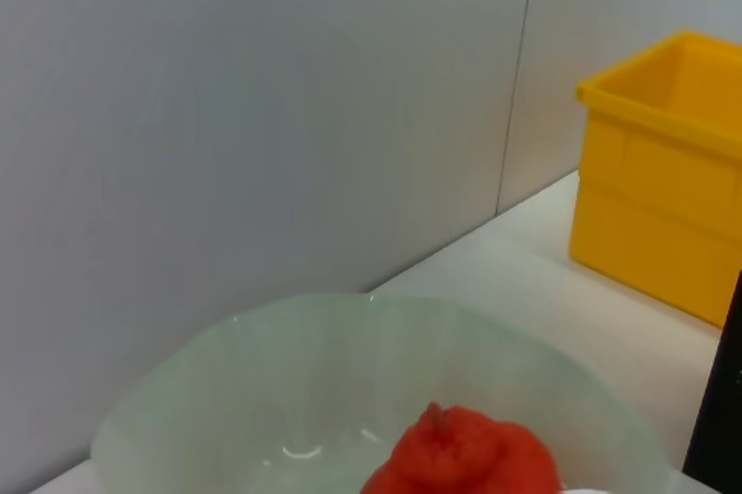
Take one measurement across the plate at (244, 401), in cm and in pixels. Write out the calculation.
True size ~ 19.5 cm
Opposite edges: (130, 393), (611, 393)
Size in pixels = 611 - 130 = 481 px
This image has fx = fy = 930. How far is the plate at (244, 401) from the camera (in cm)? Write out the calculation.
Depth = focal length * true size / size in pixels = 930 * 19.5 / 481 = 37.7 cm
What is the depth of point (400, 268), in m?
0.557
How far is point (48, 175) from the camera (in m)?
0.350
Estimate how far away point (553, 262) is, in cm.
57.7
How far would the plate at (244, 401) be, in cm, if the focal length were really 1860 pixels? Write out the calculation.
Depth = focal length * true size / size in pixels = 1860 * 19.5 / 481 = 75.4 cm
